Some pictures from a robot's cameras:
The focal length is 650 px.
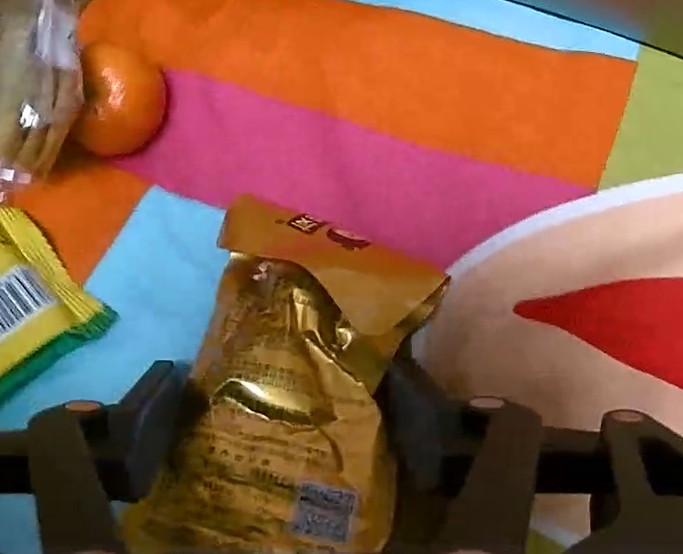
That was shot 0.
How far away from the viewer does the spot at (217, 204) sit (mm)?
190 mm
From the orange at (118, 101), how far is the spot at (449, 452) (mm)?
149 mm
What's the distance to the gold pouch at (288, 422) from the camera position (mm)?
130 mm
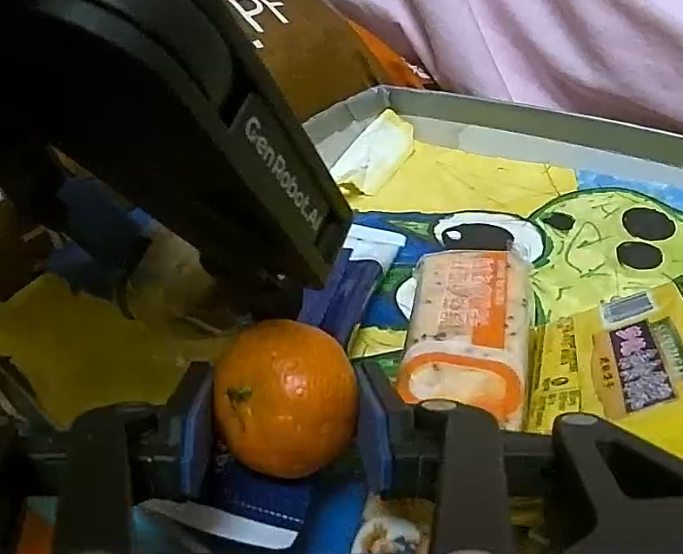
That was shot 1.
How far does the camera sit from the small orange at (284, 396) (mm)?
126 mm
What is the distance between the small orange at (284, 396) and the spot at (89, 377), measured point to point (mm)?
82 mm
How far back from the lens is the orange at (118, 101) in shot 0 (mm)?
188 mm
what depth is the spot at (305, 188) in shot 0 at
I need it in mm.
188 mm
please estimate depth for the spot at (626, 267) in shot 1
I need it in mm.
245 mm
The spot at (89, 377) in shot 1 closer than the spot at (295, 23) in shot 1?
yes
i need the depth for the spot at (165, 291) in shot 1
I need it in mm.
190 mm
